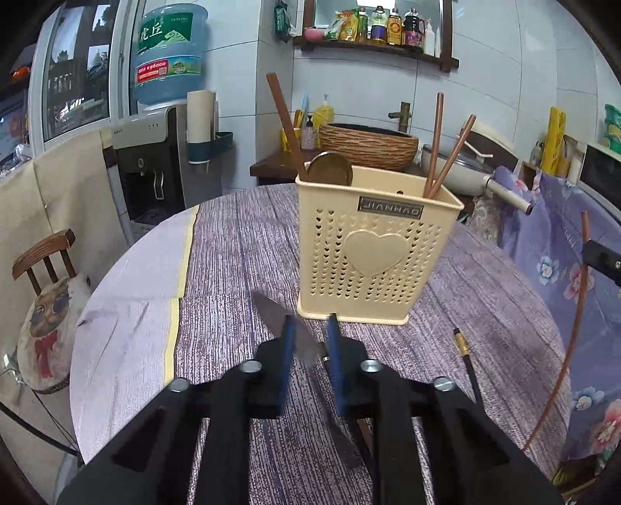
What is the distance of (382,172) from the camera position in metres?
0.22

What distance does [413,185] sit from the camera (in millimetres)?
224

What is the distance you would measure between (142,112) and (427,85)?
119.6 cm

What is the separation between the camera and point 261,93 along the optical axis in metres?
0.70

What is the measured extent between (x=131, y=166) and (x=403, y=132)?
111.2 cm

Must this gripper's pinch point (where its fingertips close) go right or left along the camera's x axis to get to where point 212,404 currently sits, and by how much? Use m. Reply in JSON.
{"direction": "left", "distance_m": 0.027}

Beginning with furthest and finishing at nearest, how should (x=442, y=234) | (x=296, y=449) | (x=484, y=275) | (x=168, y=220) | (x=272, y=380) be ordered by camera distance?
1. (x=168, y=220)
2. (x=484, y=275)
3. (x=442, y=234)
4. (x=296, y=449)
5. (x=272, y=380)

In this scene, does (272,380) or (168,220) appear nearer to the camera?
(272,380)

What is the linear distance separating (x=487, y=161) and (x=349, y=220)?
846 millimetres

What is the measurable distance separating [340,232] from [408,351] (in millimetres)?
150

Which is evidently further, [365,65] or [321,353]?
[365,65]

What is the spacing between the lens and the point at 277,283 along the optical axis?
30.2cm

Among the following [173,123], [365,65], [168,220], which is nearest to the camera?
[168,220]

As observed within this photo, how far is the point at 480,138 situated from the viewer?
0.69m

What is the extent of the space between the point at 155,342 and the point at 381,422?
0.25 m

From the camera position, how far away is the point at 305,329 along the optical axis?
249 millimetres

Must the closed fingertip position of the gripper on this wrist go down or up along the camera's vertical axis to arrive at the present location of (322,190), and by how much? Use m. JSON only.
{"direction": "up", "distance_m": 0.087}

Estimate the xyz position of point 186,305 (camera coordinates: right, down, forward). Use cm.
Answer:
(-15.2, 5.4, 25.8)

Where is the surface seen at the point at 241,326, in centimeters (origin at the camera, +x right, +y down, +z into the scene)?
(-7.7, 7.3, 24.7)

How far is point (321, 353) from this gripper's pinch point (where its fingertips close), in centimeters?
11.3

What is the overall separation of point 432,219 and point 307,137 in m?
0.95

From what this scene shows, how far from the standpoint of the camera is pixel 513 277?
0.34 metres

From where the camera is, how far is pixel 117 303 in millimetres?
239

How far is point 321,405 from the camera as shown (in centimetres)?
18.3

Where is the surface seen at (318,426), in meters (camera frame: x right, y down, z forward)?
(0.006, 0.140, 0.166)

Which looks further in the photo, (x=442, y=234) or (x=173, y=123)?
(x=173, y=123)

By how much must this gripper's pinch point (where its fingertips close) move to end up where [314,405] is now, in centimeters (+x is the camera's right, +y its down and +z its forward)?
(0.3, 9.3, 5.1)
